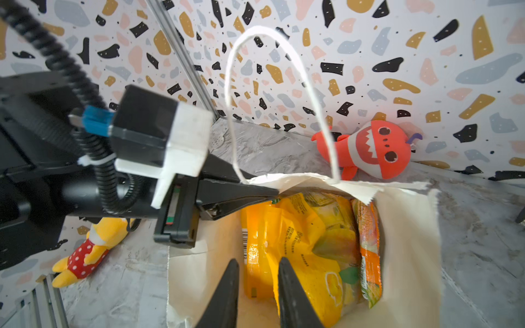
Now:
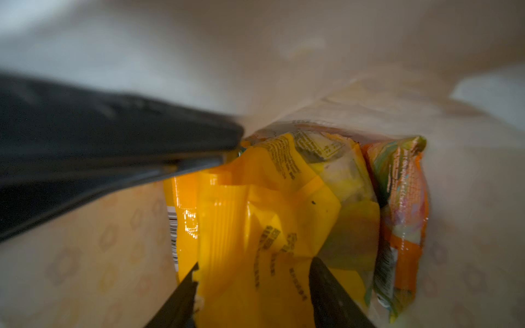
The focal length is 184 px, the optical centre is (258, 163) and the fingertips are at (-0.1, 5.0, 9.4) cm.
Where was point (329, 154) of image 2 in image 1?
[322, 202]
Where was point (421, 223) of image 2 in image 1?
[376, 241]
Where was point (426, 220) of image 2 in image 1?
[379, 239]
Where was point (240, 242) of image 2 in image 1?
[275, 233]
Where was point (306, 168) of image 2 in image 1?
[309, 209]
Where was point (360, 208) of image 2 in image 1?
[341, 231]
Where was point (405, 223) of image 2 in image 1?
[365, 240]
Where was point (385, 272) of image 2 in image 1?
[362, 273]
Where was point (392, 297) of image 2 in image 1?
[367, 287]
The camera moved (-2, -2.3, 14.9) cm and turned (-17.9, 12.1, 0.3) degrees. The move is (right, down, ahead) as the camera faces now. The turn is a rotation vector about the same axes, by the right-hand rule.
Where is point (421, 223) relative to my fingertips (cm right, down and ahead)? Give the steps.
In image 1: (376, 241)
Lens distortion: small
With the camera's turn undone = (376, 241) rotated by (17.9, -12.1, -0.3) degrees = (321, 175)
Parallax in x = 321 - 421 = -100 px
Pixels from centre = 321 - 258 = 63 px
Depth = (focal length * move right - pixels from centre * move ahead) / parallax = (184 * (-2) - 63 * 14.9) / (-100) = (-368 - 938.7) / (-100) = -1306.7 / (-100) = 13.1 cm
Right of the camera ~ 11.7 cm
Down from the camera ~ 4.1 cm
From the fingertips = (right, down, depth) - fingertips = (11.7, 4.1, 13.1) - (-0.1, 5.0, 9.4) = (11.8, -0.9, 3.7) cm
Would closing now pinch that exact spot? no
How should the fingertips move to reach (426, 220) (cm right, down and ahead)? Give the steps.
In image 1: (379, 239)
Lens distortion: small
With the camera's turn undone = (379, 239) rotated by (17.9, -12.1, -0.3) degrees = (324, 173)
Parallax in x = 324 - 426 = -102 px
Pixels from centre = 324 - 258 = 66 px
Depth = (focal length * move right - pixels from centre * move ahead) / parallax = (184 * (-2) - 66 * 14.9) / (-102) = (-368 - 983.4) / (-102) = -1351.4 / (-102) = 13.2 cm
Right of the camera ~ 12.1 cm
Down from the camera ~ 3.9 cm
From the fingertips = (right, down, depth) - fingertips = (12.1, 3.9, 13.2) - (-0.1, 5.0, 9.4) = (12.2, -1.1, 3.8) cm
Would closing now pinch that exact spot? no
